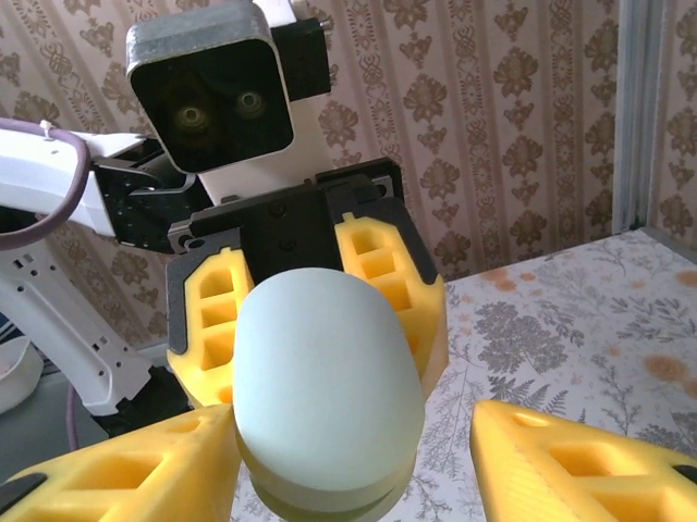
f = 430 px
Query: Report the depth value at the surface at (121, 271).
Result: 29.8 in
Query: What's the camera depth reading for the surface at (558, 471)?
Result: 2.4 in
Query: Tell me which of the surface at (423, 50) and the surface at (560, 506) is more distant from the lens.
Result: the surface at (423, 50)
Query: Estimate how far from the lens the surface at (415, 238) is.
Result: 5.5 in
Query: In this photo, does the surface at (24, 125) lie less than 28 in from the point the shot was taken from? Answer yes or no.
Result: yes
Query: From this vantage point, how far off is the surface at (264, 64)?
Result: 4.7 in
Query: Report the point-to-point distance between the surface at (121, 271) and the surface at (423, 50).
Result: 24.7 in
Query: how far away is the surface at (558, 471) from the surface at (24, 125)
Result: 14.4 in
